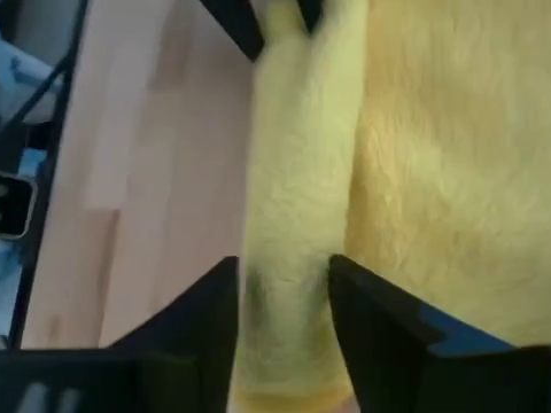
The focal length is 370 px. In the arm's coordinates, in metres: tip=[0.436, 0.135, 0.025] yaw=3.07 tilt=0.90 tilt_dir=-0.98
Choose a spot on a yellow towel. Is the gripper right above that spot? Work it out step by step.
Yellow towel: at (293, 379)
Spot straight below the gripper: (282, 271)
Gap right in the picture ~ 0.002 m
Gap up in the picture ~ -0.029 m
Picture right, in the arm's axes = (cos(yaw), sin(yaw)) = (cos(3.07), sin(3.07)) = (-0.997, 0.072)
Picture up, in the arm's axes = (-sin(yaw), cos(yaw)) = (-0.072, -0.997)
Move = gap right * picture right + gap up * picture up = 0.002 * (-0.997, 0.072) + (-0.029) * (-0.072, -0.997) = (0.000, 0.029) m
Target = tip + move = (0.436, 0.135) + (0.000, 0.029) = (0.436, 0.164) m
Distance to move = sqrt(0.000**2 + 0.029**2) = 0.029 m
Lined up (within 0.02 m)? 0.029 >= 0.02, so no
